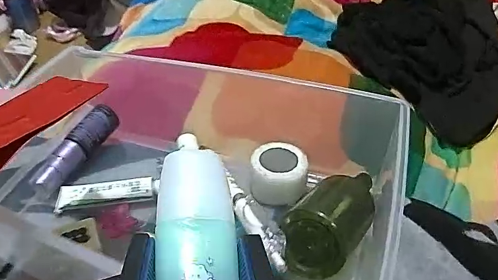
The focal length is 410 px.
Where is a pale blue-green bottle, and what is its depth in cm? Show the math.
Location: (197, 245)
Edge pixels: (156, 253), (237, 249)
Size in the image = √((237 − 156)² + (253 − 249)²) = 81 px
Real size ≈ 2.3 cm
Depth = focal length × real size / size in the image = 410 × 2.3 / 81 = 11.6 cm
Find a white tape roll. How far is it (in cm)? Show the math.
Location: (279, 172)
Edge pixels: (276, 207), (280, 141)
Size in the image = √((280 − 276)² + (207 − 141)²) = 66 px
Real size ≈ 4.4 cm
Depth = focal length × real size / size in the image = 410 × 4.4 / 66 = 27.3 cm
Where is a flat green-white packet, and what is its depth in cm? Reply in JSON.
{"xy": [104, 195], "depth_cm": 26.9}
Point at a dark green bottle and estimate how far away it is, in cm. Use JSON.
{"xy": [329, 222], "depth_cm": 18.4}
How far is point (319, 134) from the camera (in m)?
0.257
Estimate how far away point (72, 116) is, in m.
0.335
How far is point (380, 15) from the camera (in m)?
0.550
